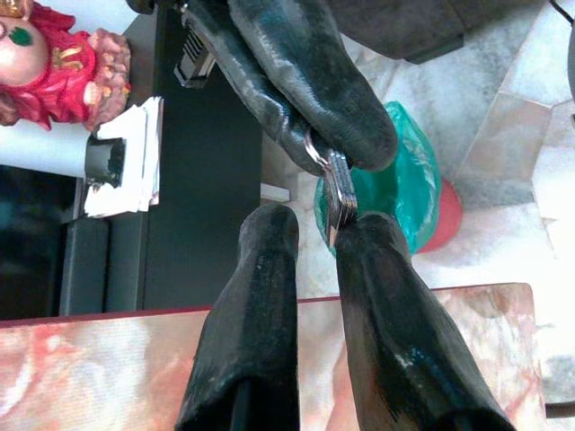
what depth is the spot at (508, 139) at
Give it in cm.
78.7 centimetres.
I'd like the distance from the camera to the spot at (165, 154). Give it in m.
0.788 metres.
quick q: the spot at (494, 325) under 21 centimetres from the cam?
No.
